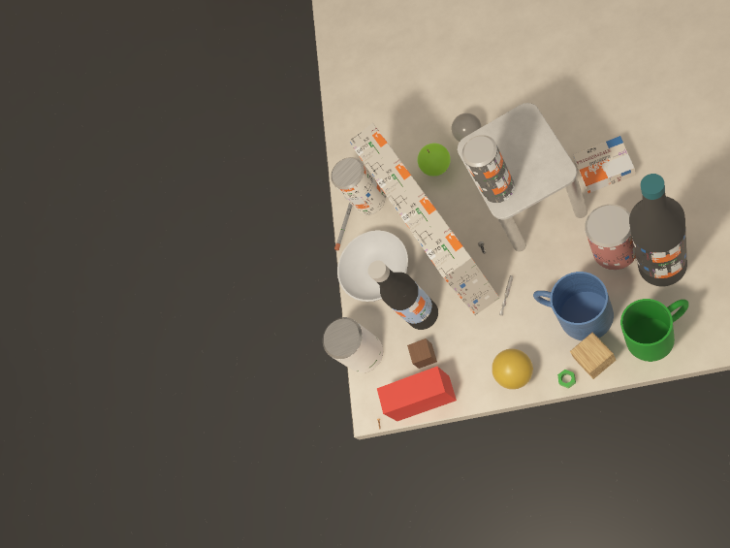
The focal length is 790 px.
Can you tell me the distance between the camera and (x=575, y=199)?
51.52 inches

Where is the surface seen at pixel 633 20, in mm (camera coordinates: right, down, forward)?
(500, -471, 1471)

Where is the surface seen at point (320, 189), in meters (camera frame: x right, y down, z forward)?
(-0.145, -0.275, 2.573)

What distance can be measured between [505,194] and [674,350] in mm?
362

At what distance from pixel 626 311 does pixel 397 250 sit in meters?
0.443

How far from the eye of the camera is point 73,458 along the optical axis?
2.571 metres

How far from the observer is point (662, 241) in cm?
111.7

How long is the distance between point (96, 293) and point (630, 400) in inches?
71.49

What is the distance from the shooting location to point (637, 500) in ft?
6.239

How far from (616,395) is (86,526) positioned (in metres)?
1.646

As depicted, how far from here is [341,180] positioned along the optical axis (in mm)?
1443

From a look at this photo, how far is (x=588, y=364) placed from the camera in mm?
1237

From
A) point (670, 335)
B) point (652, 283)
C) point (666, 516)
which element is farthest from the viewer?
point (666, 516)

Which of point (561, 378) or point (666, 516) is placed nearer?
point (561, 378)

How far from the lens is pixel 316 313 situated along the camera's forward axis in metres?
2.417

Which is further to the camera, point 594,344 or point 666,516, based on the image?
point 666,516

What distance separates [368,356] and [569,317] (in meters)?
0.347

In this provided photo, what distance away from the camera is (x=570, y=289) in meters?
1.303

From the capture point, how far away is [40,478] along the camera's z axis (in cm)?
259.2

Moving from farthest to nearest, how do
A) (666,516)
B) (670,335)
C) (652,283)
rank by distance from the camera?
1. (666,516)
2. (652,283)
3. (670,335)

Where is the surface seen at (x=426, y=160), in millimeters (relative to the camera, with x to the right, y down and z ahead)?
(114, -211, 1471)

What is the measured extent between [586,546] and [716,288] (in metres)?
0.917
